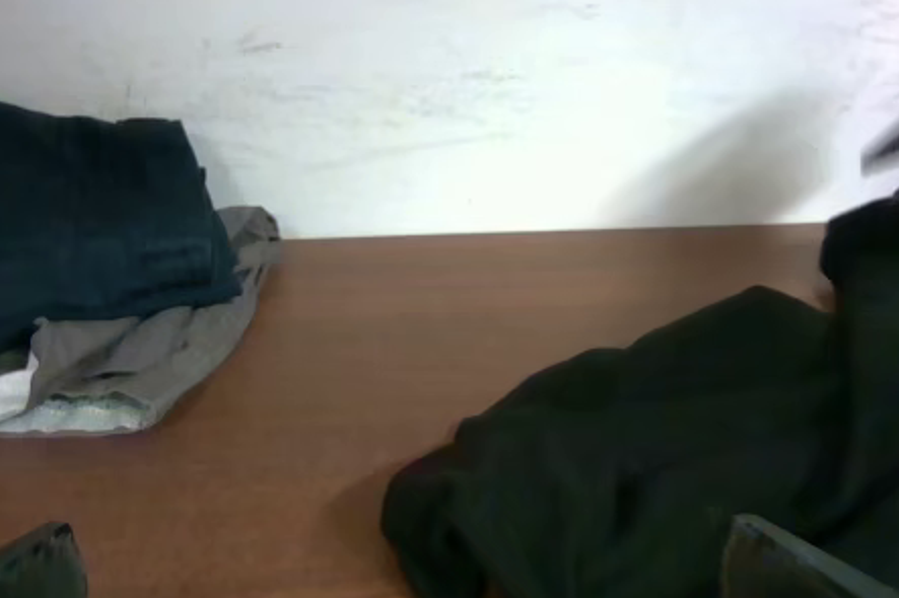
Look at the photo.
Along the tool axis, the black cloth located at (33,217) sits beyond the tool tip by 36.3 centimeters.
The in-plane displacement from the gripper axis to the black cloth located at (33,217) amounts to 25.7 centimeters to the left and 6.1 centimeters down.
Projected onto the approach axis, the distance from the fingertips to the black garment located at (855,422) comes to 21.6 centimeters.
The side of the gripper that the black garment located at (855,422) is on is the right.
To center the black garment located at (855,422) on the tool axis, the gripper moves 23.6 centimeters to the right and 12.7 centimeters down.
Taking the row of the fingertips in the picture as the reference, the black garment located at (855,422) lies above it.
